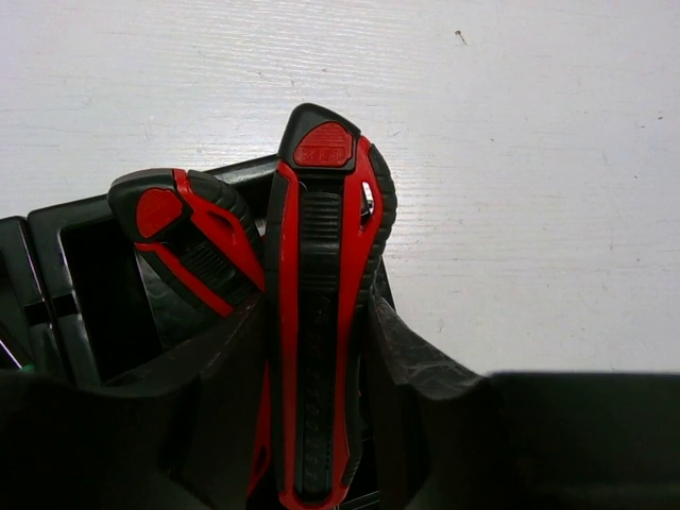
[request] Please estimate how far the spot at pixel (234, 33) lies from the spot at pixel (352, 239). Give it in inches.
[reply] It comes to 6.7 in.
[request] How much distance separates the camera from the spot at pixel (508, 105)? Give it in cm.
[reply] Depth: 26.0 cm.
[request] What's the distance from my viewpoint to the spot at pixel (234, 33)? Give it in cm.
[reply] Roughly 23.2 cm.
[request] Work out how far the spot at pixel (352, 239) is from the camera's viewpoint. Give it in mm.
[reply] 130 mm.
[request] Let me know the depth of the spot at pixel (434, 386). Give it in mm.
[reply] It's about 71 mm away.
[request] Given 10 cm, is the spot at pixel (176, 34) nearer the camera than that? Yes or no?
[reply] No.
